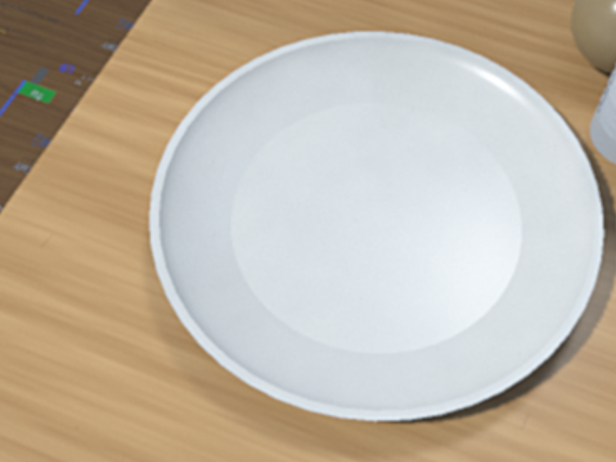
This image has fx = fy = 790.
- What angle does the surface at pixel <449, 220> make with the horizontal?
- 0 deg.
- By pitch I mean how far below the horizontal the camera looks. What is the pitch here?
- 60 deg.
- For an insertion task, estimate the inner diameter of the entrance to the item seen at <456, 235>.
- 0.201 m.
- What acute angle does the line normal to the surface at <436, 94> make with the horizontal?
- 70 deg.
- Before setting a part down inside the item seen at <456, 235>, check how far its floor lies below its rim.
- 0.015 m.
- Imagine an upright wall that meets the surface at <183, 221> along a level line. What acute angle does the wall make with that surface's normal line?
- 26 deg.
